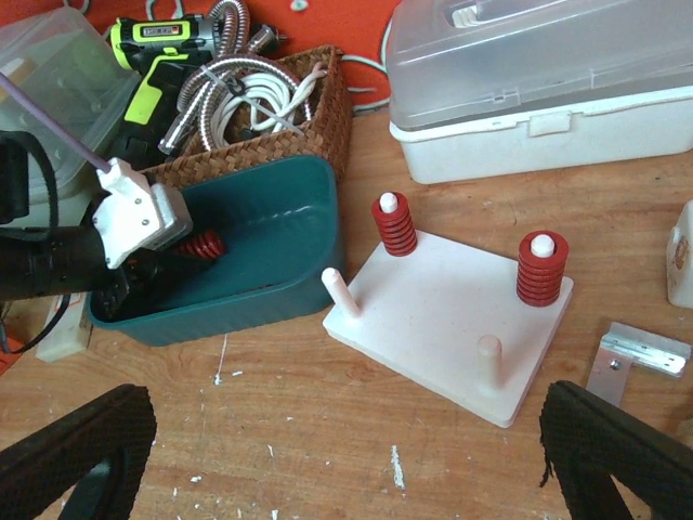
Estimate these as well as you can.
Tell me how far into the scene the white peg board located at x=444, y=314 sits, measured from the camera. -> 324 mm
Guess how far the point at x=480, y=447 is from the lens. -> 274 mm
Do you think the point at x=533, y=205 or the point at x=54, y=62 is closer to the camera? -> the point at x=533, y=205
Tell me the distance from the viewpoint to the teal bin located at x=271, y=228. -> 460 mm
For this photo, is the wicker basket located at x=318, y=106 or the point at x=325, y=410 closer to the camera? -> the point at x=325, y=410
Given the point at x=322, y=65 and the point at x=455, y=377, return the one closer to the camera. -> the point at x=455, y=377
